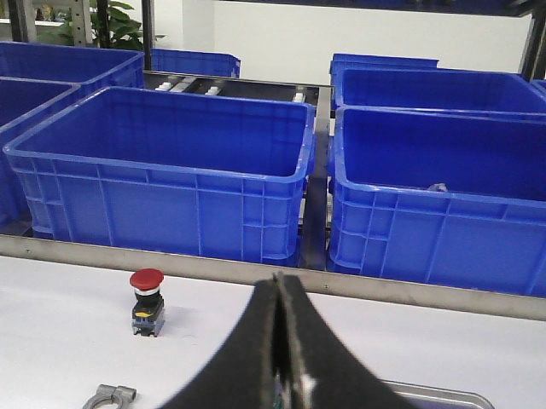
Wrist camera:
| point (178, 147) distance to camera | 0.878 m. |
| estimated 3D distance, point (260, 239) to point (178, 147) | 0.365 m. |
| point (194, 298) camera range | 0.589 m. |
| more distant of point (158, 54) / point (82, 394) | Point (158, 54). |
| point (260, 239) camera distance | 0.603 m. |
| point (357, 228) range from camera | 0.572 m. |
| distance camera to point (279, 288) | 0.105 m. |
